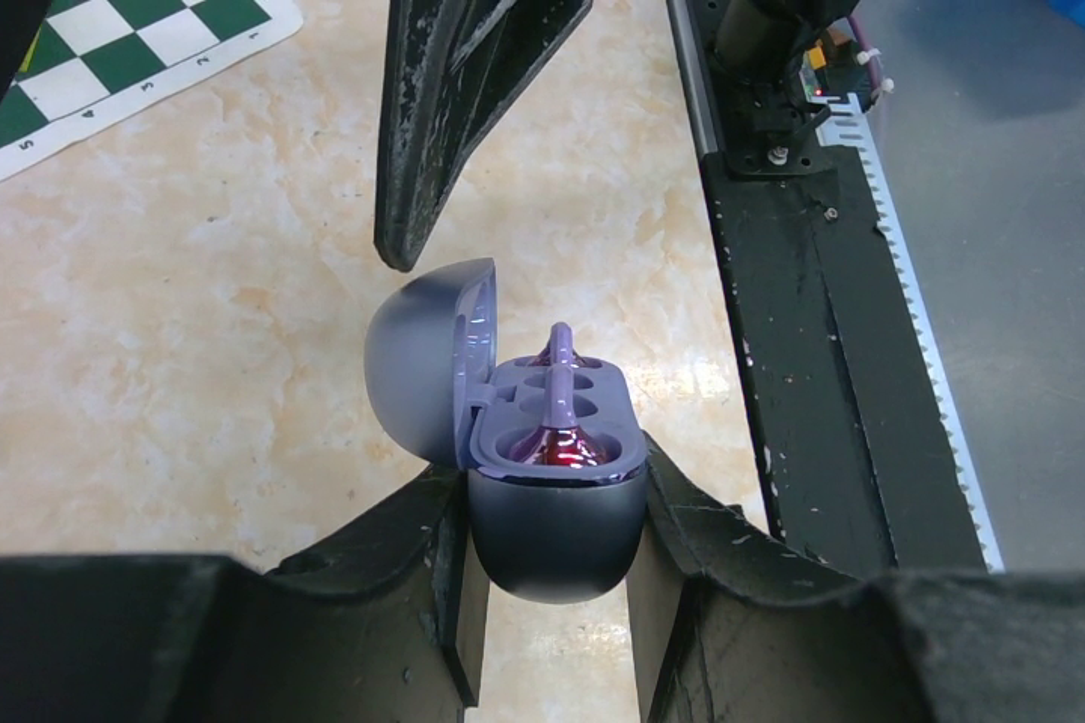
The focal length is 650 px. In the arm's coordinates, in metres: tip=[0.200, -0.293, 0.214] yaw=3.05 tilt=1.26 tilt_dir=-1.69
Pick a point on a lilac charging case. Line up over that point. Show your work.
Lilac charging case: at (556, 515)
Spot straight below the gripper: (556, 445)
Error right in the picture ≈ -0.005 m
Error up in the picture ≈ -0.026 m
Picture right, in the arm's axes = (cos(yaw), sin(yaw)) = (cos(3.05), sin(3.05)) = (-0.996, 0.091)
Picture up, in the arm's axes = (-sin(yaw), cos(yaw)) = (-0.091, -0.996)
Move = error right × picture right + error up × picture up = -0.005 × (-0.996, 0.091) + (-0.026) × (-0.091, -0.996) = (0.007, 0.025) m
New position = tip + move = (0.200, -0.293) + (0.007, 0.025) = (0.207, -0.268) m
Length of the move = √(0.007² + 0.025²) = 0.026 m
Lined up to begin with (within 0.02 m)? 0.026 ≥ 0.02, so no
